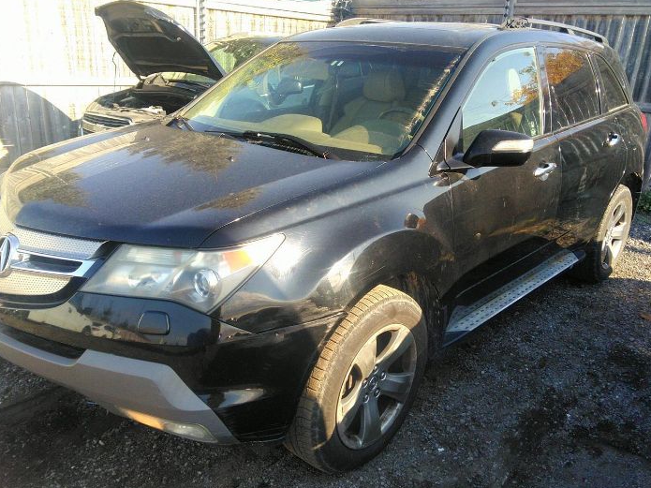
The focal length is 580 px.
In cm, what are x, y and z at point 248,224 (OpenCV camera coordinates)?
(-28, -7, 211)

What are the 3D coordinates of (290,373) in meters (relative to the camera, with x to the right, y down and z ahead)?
(-0.13, 0.49, 2.18)

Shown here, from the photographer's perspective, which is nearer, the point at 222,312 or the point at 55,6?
the point at 222,312

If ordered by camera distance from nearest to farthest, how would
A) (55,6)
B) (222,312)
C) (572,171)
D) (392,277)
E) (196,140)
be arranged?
1. (222,312)
2. (392,277)
3. (196,140)
4. (572,171)
5. (55,6)

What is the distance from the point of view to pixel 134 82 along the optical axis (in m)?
8.88

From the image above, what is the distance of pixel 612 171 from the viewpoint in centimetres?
442

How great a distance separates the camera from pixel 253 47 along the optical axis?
7.34 meters

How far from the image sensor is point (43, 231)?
7.34ft

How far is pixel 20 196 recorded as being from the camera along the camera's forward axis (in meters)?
2.50

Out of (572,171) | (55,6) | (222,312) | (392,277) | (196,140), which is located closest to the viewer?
(222,312)

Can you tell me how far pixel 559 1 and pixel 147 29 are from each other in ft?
19.2

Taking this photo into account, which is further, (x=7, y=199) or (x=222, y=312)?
(x=7, y=199)

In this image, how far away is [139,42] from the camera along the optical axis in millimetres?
6262

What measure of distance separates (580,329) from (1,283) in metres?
3.71

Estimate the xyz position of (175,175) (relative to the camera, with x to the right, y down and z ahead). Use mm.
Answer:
(-649, -296, 2520)

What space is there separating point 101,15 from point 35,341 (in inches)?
192

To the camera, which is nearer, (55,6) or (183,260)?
(183,260)

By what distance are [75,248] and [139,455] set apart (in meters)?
1.12

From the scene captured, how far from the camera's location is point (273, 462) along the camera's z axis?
2.72m

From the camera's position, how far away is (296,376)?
86.6 inches

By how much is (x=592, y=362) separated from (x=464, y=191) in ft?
5.62

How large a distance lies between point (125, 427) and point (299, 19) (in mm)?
9695

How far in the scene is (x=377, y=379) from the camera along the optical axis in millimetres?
2630
